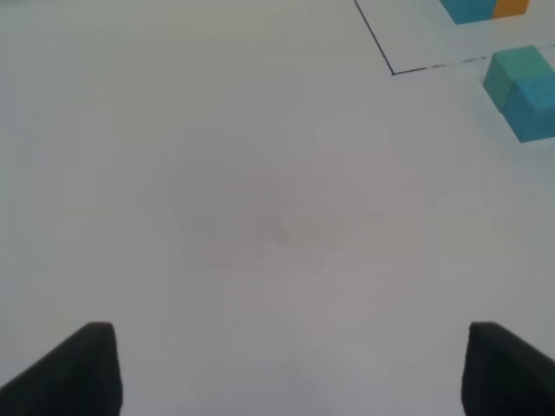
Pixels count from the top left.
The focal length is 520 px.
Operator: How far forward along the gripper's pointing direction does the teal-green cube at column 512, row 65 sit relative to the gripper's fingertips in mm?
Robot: 390
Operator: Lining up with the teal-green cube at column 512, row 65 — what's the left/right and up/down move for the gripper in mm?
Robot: right: 206, then up: 9
